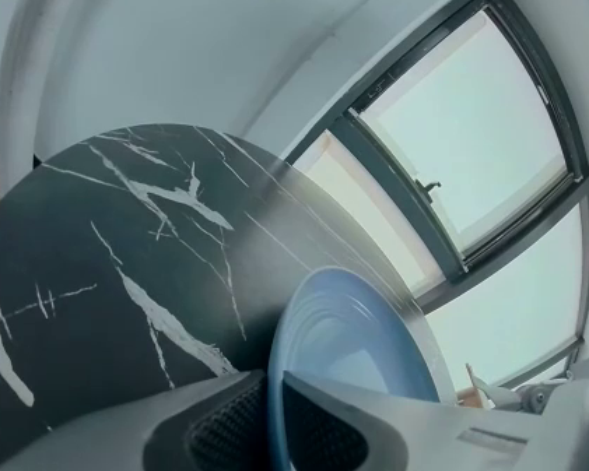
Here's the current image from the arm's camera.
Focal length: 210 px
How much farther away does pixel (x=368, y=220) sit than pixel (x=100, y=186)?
Something like 0.787 meters.
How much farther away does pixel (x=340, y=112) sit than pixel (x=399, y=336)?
Something like 0.438 meters.
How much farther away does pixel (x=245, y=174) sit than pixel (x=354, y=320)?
Something like 0.084 meters.
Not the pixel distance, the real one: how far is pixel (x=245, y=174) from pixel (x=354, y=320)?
That's roughly 0.226 meters.
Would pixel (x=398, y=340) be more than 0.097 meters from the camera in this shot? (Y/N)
Y
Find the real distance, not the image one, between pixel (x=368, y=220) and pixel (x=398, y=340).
Looks like 0.725 meters.
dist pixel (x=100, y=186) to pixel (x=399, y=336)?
Roughly 0.315 meters in a straight line.
